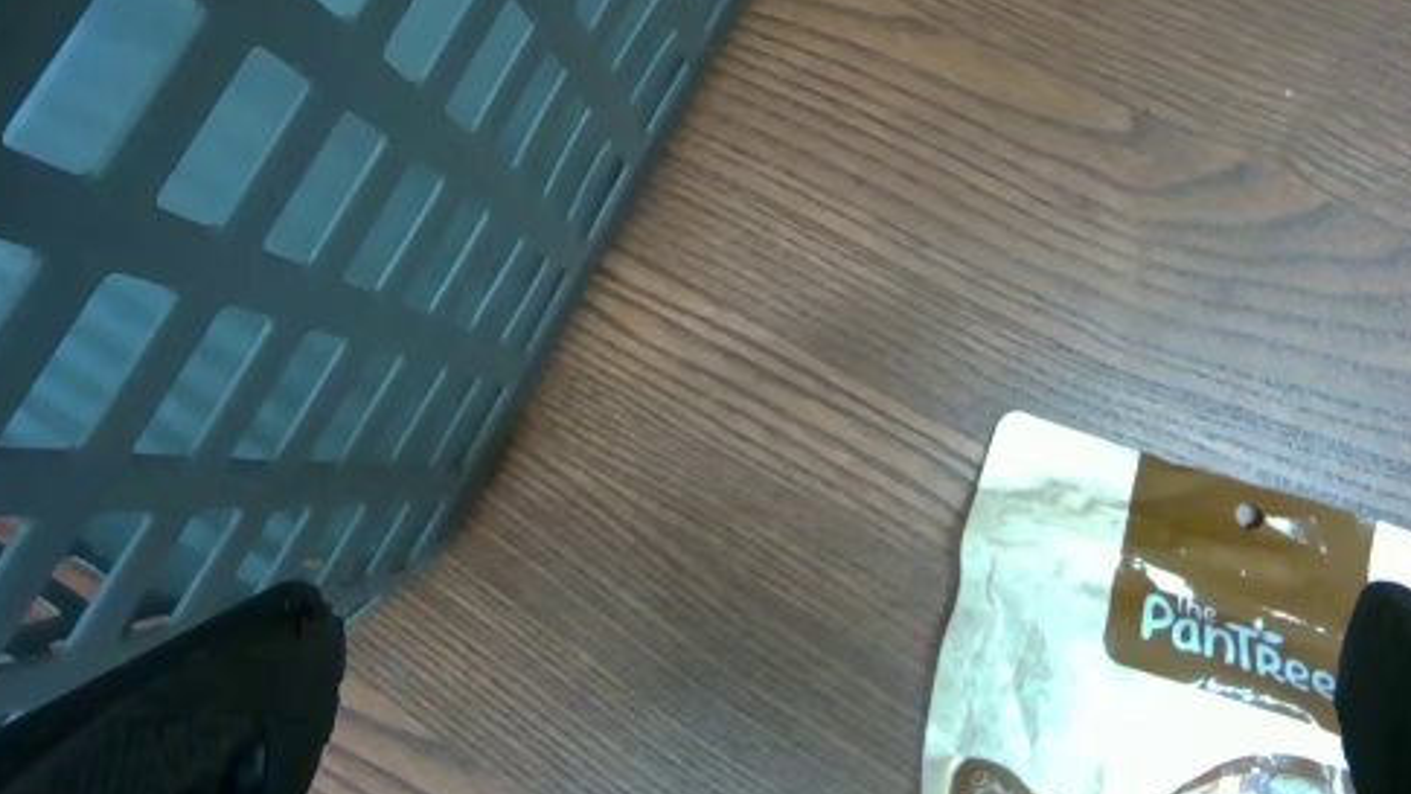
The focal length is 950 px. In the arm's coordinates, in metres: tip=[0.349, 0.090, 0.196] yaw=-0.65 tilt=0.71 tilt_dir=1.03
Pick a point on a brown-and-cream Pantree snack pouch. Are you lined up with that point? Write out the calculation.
Brown-and-cream Pantree snack pouch: at (1165, 580)
Going straight down, the gripper lands at: (884, 578)
Offset right in the image ≈ 0.080 m
Offset up in the image ≈ 0.001 m
Image right, in the arm's axes = (cos(yaw), sin(yaw)) = (cos(-0.65), sin(-0.65)) = (0.796, -0.605)
Image up, in the arm's axes = (-sin(yaw), cos(yaw)) = (0.605, 0.796)
Move = offset right × image right + offset up × image up = 0.080 × (0.796, -0.605) + 0.001 × (0.605, 0.796) = (0.064, -0.048) m
New position = tip + move = (0.349, 0.090) + (0.064, -0.048) = (0.413, 0.042) m
Distance to move = √(0.064² + (-0.048)²) = 0.080 m
Lined up (within 0.02 m)? 0.080 ≥ 0.02, so no
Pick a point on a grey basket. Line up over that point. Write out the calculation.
Grey basket: at (312, 13)
Going straight down, the gripper lands at: (884, 578)
Offset right in the image ≈ -0.077 m
Offset up in the image ≈ 0.085 m
Image right, in the arm's axes = (cos(yaw), sin(yaw)) = (cos(-0.65), sin(-0.65)) = (0.796, -0.605)
Image up, in the arm's axes = (-sin(yaw), cos(yaw)) = (0.605, 0.796)
Move = offset right × image right + offset up × image up = -0.077 × (0.796, -0.605) + 0.085 × (0.605, 0.796) = (-0.010, 0.114) m
New position = tip + move = (0.349, 0.090) + (-0.010, 0.114) = (0.339, 0.204) m
Distance to move = √((-0.010)² + 0.114²) = 0.114 m
Already lined up (within 0.02 m)? 0.114 ≥ 0.02, so no
